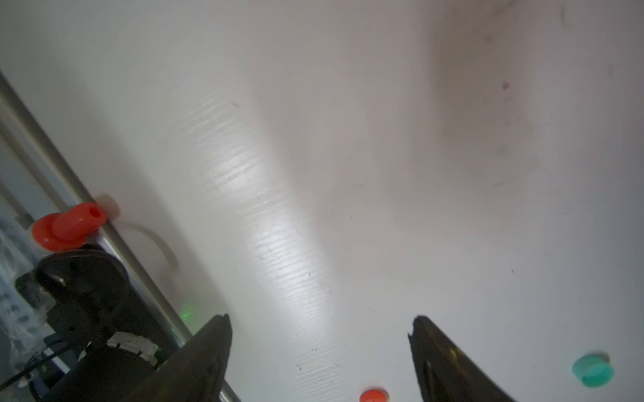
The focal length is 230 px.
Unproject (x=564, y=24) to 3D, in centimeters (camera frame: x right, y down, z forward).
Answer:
(13.8, -9.4, 12.7)

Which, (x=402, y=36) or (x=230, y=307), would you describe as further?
(x=230, y=307)

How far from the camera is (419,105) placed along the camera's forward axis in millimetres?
140

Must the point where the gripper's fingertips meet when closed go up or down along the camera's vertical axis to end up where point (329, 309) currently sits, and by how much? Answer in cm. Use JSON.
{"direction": "down", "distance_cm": 3.4}

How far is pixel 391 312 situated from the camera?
0.606 ft

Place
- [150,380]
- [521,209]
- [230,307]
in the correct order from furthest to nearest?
[230,307]
[521,209]
[150,380]

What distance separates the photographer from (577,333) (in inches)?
7.39

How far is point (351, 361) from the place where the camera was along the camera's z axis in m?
0.20

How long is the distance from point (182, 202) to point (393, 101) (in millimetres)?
158

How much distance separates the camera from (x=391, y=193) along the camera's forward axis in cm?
15.6

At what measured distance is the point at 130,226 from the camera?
0.17m

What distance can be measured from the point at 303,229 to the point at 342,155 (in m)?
0.06

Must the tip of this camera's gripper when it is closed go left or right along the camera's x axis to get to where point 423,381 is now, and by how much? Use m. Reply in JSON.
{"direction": "right", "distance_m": 0.038}

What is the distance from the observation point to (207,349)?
0.256 feet

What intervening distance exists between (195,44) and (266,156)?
0.07m

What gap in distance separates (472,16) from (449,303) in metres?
0.18

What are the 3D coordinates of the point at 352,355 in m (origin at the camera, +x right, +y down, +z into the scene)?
(0.028, 0.129, 0.199)

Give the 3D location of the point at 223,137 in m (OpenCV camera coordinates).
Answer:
(-0.064, -0.039, 0.148)

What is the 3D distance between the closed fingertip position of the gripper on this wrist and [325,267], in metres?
0.08

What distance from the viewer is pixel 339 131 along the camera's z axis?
0.14 m

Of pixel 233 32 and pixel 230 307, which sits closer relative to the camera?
pixel 233 32

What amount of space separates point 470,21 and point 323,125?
0.323 feet

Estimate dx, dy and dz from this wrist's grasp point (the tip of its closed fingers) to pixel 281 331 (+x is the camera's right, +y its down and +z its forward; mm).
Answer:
(-34, 55, 97)

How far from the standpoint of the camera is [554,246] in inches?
6.53

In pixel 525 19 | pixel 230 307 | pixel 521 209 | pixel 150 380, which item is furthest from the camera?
pixel 230 307

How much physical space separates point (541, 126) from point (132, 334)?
0.33 m

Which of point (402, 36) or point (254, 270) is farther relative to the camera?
point (254, 270)
